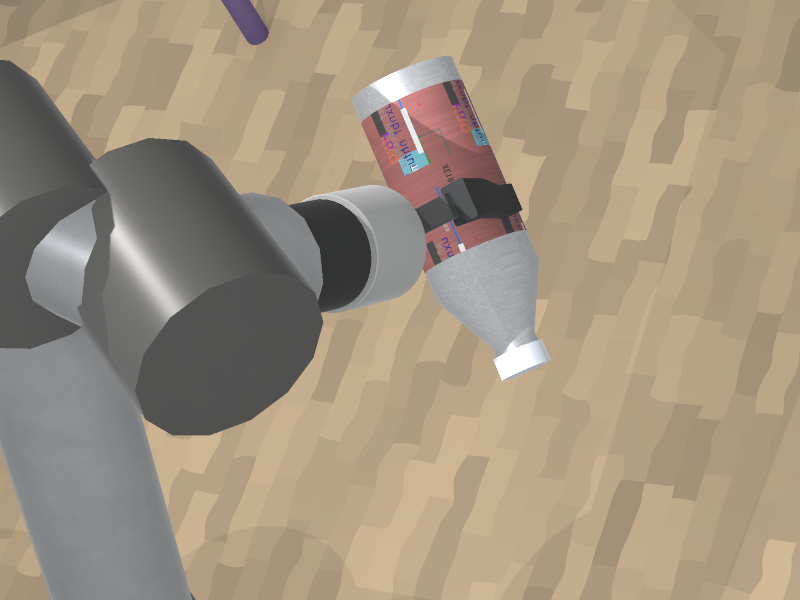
I need to know which of the spot at pixel <514, 311> and the spot at pixel <689, 389> is farther from the camera. -> spot at pixel <689, 389>
How distant is the spot at pixel <126, 364> from the bottle at <472, 256> (m)? Round it. Number only. -> 0.3
I need to know which is nearer the camera, the bottle at <472, 256> or the spot at pixel <789, 234>. -> bottle at <472, 256>
Distance from camera to the spot at pixel <665, 400> minus distance to the spot at pixel <28, 295>: what is it (m)? Round it. Number only. -> 1.6
What's the z-distance of the spot at pixel <170, 220> from the camera (m)? Round it. Number only. -> 1.5
